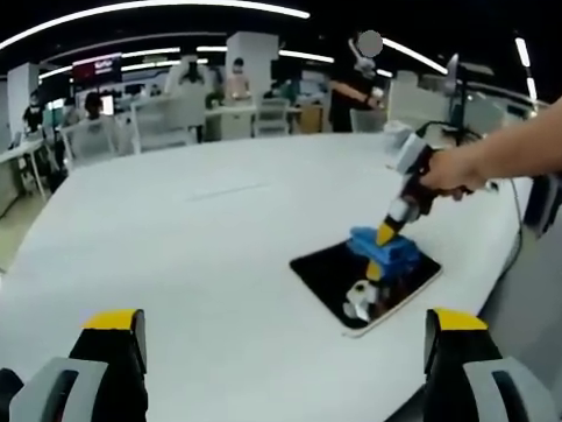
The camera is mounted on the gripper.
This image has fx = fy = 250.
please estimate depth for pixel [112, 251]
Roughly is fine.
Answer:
38 cm.
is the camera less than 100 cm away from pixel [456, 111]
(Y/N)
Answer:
N.
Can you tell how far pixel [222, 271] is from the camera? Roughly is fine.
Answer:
37 cm.
